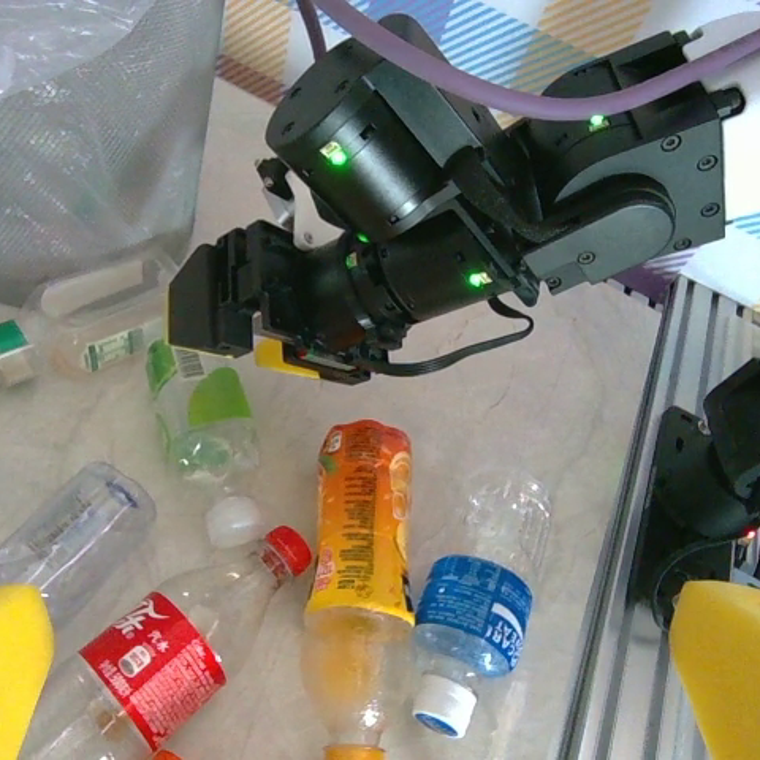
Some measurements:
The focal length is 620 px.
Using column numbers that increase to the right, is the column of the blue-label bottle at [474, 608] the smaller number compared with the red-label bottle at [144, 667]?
no
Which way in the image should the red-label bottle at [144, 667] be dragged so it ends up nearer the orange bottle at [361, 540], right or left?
right
